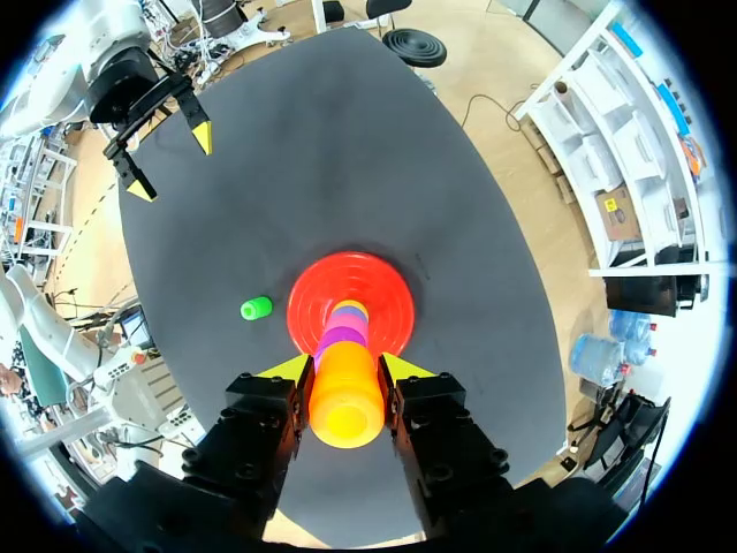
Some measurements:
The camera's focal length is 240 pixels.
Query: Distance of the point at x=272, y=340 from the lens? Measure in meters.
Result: The point at x=272, y=340 sits about 0.333m away.
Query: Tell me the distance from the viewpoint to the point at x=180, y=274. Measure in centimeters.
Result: 34.2cm from the camera.
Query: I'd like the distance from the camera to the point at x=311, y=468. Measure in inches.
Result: Close to 12.5in.
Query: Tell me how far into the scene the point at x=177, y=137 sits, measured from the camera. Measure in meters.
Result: The depth is 0.349m.
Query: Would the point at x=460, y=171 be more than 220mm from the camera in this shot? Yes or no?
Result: Yes
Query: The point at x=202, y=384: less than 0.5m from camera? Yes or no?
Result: Yes
